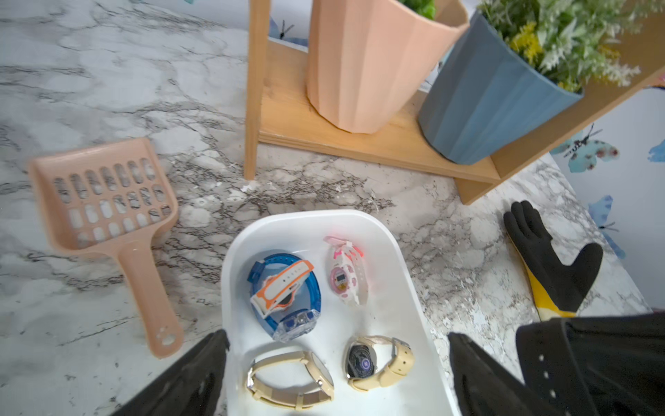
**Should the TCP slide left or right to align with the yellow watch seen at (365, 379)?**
Right.

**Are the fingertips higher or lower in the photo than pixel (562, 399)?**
Higher.

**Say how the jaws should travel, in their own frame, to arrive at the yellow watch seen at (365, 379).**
Right 2.6 centimeters, down 12.2 centimeters, forward 5.6 centimeters.

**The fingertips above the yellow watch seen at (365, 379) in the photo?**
Yes.

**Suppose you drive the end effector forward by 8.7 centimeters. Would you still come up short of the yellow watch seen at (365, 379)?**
No.

